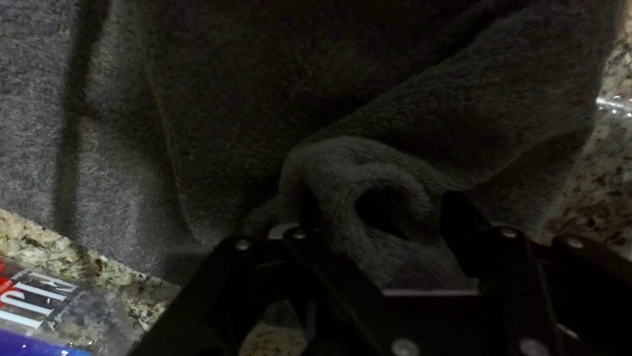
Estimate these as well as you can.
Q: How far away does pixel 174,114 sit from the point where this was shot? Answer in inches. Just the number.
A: 7
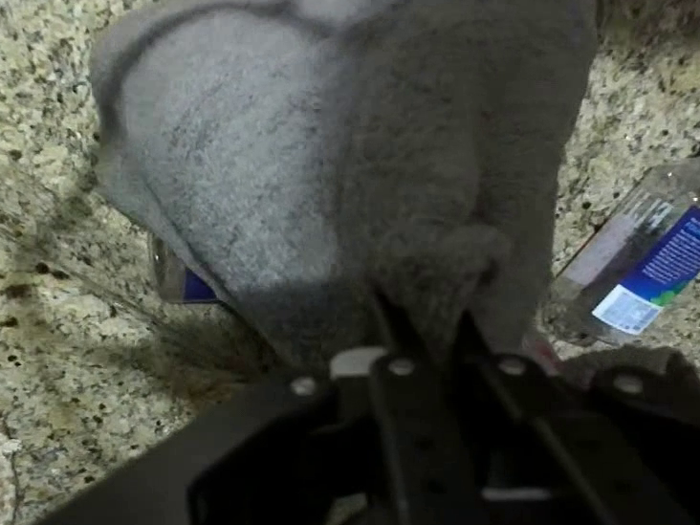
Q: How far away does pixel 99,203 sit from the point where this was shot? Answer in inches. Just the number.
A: 20
